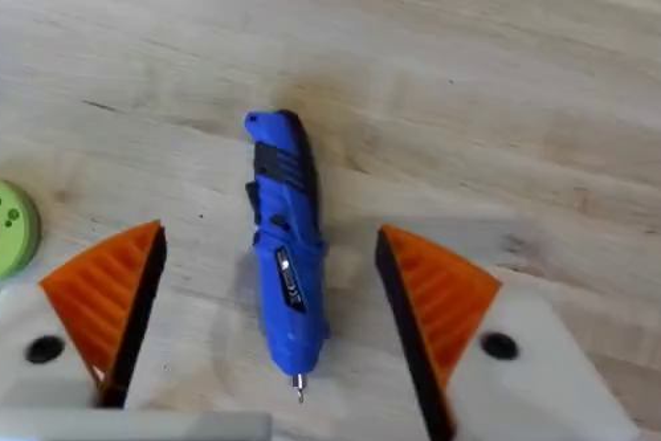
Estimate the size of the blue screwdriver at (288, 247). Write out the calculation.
Actual size ≈ 21.2 cm
Edge pixels: (273, 113), (305, 388)
Size in pixels = √((305 − 273)² + (388 − 113)²) = 277 px
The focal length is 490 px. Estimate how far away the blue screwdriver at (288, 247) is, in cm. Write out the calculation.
Depth = focal length × actual size ÷ size in pixels = 490 × 21.2 ÷ 277 = 37.5 cm
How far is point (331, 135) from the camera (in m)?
0.40
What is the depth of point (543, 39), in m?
0.39
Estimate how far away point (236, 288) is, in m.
0.40
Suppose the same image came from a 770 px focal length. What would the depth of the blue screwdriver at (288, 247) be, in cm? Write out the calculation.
Depth = focal length × actual size ÷ size in pixels = 770 × 21.2 ÷ 277 = 58.9 cm
